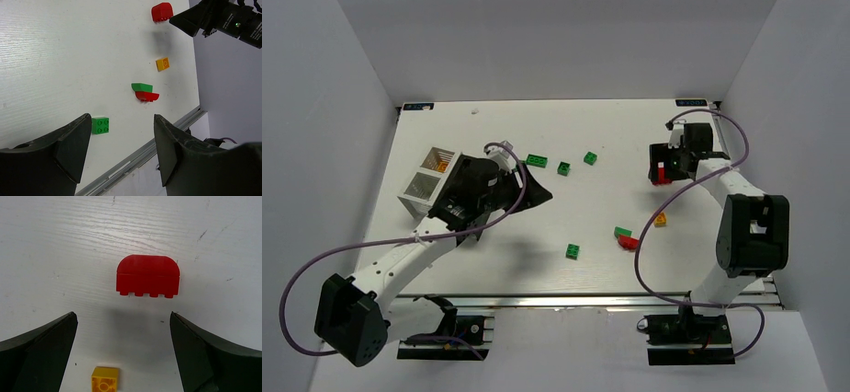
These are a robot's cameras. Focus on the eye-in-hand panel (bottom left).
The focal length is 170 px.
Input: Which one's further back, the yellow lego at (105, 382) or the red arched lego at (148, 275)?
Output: The yellow lego.
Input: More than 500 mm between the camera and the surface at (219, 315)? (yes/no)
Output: No.
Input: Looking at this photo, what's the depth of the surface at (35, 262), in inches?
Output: 8.4 in.
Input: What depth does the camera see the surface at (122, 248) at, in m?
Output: 0.203 m.
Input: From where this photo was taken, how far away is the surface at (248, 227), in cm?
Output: 19.1 cm.
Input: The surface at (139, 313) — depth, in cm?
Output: 21.6 cm.
